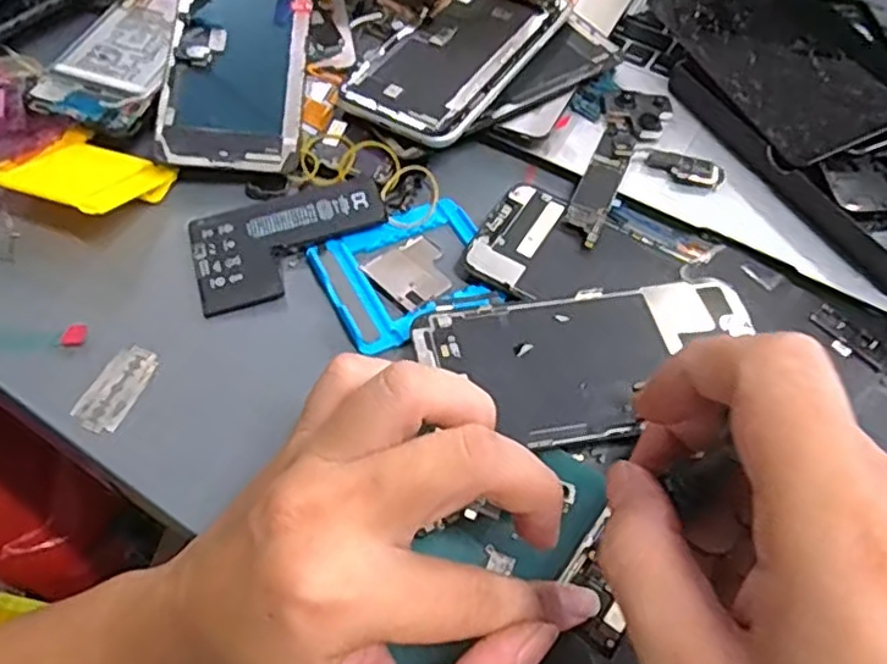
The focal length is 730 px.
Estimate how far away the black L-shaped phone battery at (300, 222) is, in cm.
36.4
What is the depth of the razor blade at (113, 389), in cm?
32.0
